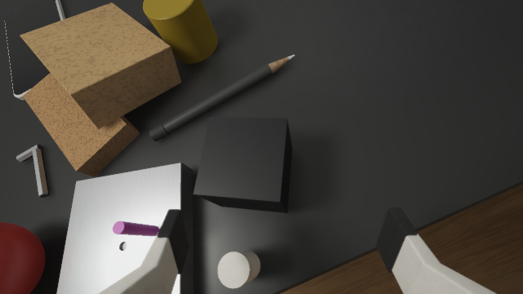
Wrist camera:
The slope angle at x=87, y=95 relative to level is 90 degrees.
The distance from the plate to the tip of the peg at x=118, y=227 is 0.04 meters.
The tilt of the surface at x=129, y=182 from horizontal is 0 degrees.
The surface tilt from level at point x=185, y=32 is 90 degrees.
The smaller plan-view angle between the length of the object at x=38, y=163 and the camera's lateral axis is 61 degrees.
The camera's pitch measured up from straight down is 24 degrees.
